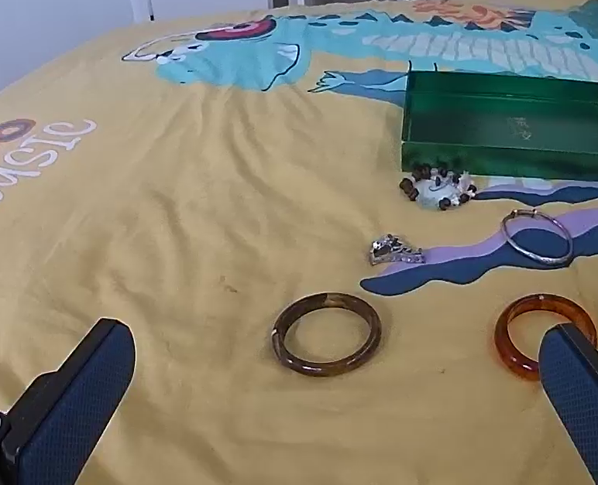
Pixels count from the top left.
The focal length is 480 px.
### Which is further into the scene, the spot at pixel (8, 77) or the spot at pixel (512, 458)?
spot at pixel (8, 77)

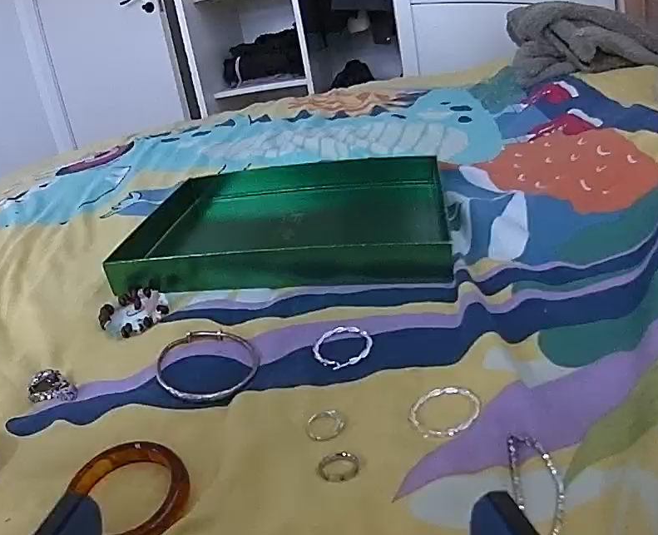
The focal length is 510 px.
### Which is further into the scene, the spot at pixel (212, 520) or the spot at pixel (594, 12)?
spot at pixel (594, 12)

